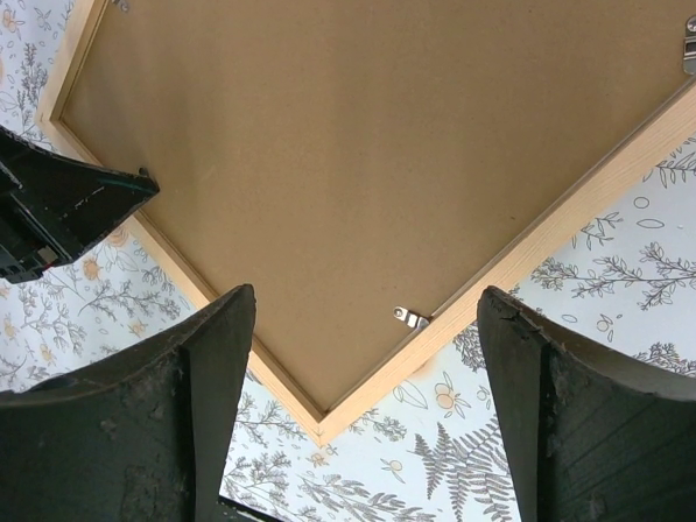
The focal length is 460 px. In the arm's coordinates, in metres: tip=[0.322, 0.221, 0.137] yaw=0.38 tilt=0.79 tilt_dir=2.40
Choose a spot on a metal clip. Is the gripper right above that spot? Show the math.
Metal clip: pixel (695, 37)
Where the gripper would land: (453, 236)
Gap right in the image ≈ 0.106 m
Gap up in the image ≈ 0.096 m
Image right, in the arm's axes = (cos(yaw), sin(yaw)) = (cos(0.38), sin(0.38)) = (0.929, 0.371)
Image up, in the arm's axes = (-sin(yaw), cos(yaw)) = (-0.371, 0.929)
Move = gap right × image right + gap up × image up = 0.106 × (0.929, 0.371) + 0.096 × (-0.371, 0.929) = (0.063, 0.129) m
Target = tip + move = (0.322, 0.221) + (0.063, 0.129) = (0.385, 0.350) m
Length of the move = √(0.063² + 0.129²) = 0.144 m
Lined up (within 0.02 m)? 0.144 ≥ 0.02, so no
